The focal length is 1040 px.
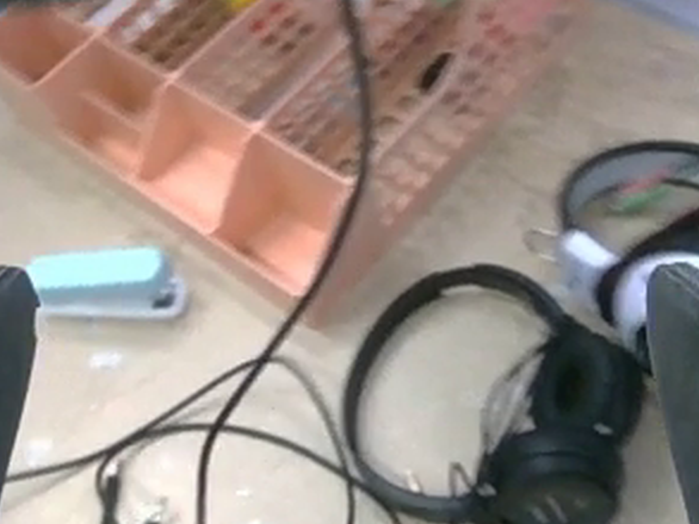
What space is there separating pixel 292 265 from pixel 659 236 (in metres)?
0.244

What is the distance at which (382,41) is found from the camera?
0.727 m

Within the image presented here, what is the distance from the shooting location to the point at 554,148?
0.723m

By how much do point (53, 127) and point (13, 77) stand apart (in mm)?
47

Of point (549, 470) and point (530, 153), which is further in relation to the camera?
point (530, 153)

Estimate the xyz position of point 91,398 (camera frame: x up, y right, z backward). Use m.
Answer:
(-0.087, -0.166, -0.677)

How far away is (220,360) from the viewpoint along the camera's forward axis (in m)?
0.676

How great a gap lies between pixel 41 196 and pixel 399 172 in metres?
0.284

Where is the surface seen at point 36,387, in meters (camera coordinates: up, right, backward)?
(-0.081, -0.205, -0.687)

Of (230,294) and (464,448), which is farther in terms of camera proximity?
(230,294)

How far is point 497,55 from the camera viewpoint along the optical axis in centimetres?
69.4

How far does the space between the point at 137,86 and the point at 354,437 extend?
30.4 cm

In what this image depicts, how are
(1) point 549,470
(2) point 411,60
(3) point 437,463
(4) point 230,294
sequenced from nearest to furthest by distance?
1. (1) point 549,470
2. (3) point 437,463
3. (4) point 230,294
4. (2) point 411,60

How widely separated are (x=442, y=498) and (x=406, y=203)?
0.201 metres

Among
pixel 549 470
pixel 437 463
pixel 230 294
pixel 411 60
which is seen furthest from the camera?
pixel 411 60

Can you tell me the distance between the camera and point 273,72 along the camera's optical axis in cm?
77.7

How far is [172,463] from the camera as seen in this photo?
0.643 metres

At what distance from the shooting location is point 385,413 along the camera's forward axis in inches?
25.17

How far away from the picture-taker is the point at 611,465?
0.546 m

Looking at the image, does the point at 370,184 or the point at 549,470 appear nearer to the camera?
the point at 549,470

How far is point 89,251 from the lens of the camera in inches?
29.14

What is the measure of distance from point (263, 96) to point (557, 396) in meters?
0.334

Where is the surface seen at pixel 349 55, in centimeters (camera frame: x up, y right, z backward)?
(14.2, 0.0, -70.5)
